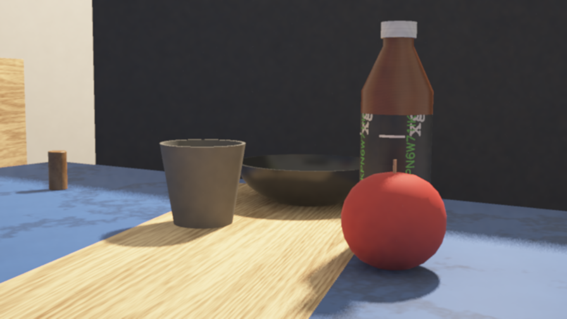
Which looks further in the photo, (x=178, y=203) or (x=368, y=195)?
(x=178, y=203)

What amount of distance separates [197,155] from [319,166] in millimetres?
281

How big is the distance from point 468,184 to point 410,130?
39.1 centimetres

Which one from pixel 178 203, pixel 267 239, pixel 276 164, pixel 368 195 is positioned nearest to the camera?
pixel 368 195

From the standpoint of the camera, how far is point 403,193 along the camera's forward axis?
0.496 meters

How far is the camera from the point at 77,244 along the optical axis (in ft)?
1.957

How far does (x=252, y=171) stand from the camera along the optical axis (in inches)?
30.00

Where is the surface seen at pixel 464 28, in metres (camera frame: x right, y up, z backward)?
(0.239, 0.174, -0.913)

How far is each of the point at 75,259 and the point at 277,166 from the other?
381mm

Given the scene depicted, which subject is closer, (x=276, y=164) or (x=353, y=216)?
(x=353, y=216)

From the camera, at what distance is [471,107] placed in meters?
0.918

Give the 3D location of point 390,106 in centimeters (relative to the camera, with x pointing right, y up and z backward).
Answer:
(8.8, 4.3, -56.9)

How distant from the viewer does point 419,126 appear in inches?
22.55

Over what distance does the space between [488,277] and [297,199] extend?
11.44 inches

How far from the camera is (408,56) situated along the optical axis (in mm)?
577

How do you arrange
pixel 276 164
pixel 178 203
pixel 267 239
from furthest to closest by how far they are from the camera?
pixel 276 164 → pixel 178 203 → pixel 267 239

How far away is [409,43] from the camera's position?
581 mm

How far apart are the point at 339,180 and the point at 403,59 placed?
20.1 cm

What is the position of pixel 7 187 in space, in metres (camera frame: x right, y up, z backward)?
(-0.361, -0.037, -0.903)

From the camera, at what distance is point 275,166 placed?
0.886 meters

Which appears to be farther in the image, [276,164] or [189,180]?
[276,164]

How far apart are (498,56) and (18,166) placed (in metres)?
0.760

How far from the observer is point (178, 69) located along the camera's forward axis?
1171 mm
